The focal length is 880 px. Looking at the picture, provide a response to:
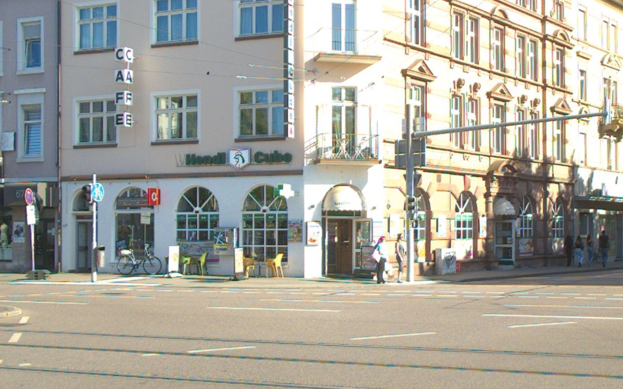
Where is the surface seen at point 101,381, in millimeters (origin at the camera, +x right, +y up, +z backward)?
(-2107, -1800, -8993)

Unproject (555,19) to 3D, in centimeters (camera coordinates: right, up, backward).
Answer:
(1300, 886, -4648)

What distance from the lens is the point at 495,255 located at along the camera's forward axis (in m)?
40.8

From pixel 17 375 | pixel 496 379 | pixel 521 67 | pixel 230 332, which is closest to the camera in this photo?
pixel 496 379

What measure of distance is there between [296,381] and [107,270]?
96.8ft

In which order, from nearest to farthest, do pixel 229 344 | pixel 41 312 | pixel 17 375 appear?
pixel 17 375, pixel 229 344, pixel 41 312

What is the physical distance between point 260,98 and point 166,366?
2579 centimetres

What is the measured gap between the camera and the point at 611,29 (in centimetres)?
5298

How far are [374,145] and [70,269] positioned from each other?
46.3 feet

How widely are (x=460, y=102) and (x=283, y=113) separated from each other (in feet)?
31.1

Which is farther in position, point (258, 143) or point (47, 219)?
point (47, 219)

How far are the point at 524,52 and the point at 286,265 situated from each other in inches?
728

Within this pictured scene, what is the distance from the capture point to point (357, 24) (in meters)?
34.2

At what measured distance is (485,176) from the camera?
40909 mm

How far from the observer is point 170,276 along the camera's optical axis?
3327 cm

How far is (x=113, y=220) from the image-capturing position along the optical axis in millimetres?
37219

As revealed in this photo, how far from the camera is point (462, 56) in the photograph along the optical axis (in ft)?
131

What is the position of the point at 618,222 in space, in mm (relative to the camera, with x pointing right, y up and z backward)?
(18971, -1661, -53641)

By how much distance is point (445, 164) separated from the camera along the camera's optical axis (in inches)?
1491

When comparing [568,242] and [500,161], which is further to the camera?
[568,242]

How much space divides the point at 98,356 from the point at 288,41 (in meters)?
23.8

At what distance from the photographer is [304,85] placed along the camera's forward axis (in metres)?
33.8
